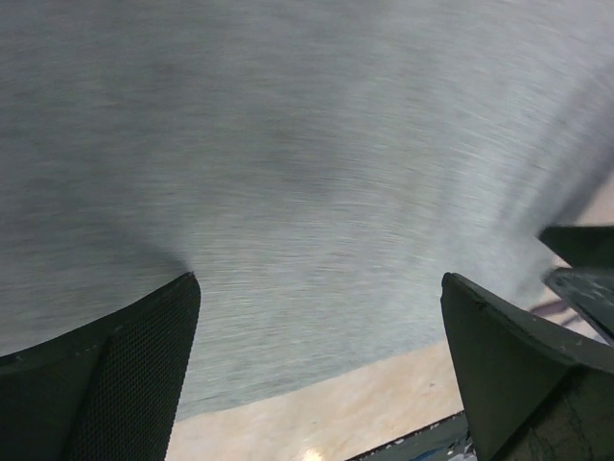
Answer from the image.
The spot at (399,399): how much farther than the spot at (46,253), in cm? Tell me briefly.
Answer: That's about 23.3 centimeters.
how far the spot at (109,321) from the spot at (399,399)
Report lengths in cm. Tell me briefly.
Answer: Looks like 31.1 centimeters.
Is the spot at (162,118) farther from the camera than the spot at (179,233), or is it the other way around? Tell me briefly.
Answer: My answer is the spot at (179,233).
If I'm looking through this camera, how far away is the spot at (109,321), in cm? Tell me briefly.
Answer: Close to 10.0 centimeters.
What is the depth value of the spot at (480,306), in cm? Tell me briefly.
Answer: The spot at (480,306) sits about 11.1 centimeters away.
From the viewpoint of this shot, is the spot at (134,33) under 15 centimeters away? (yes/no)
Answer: Yes.
